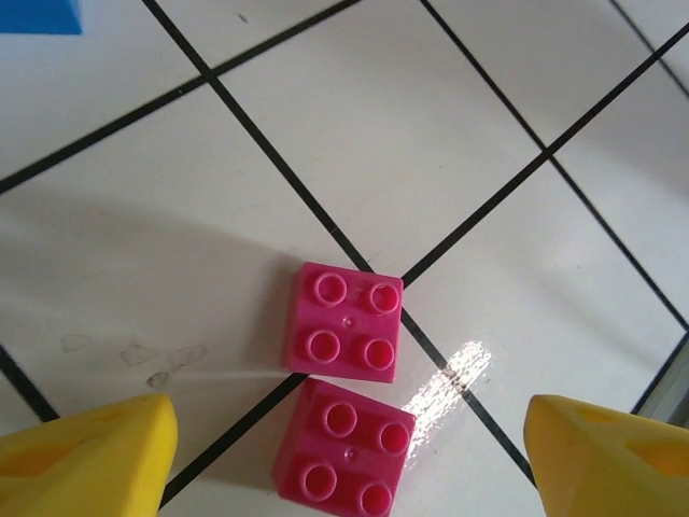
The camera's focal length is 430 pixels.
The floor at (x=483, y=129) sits 175 mm from the camera.
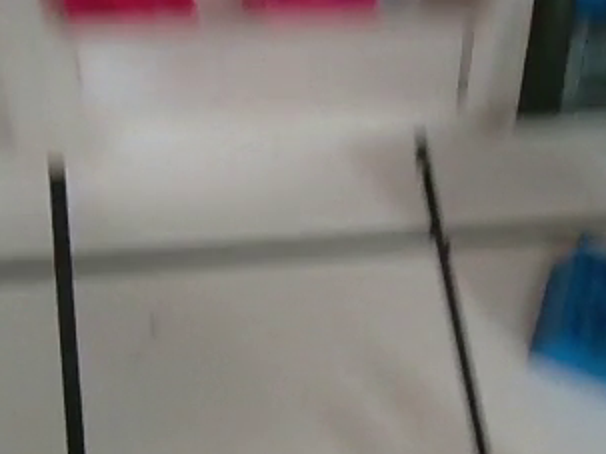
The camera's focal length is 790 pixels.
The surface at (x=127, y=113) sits 184 mm from the camera.
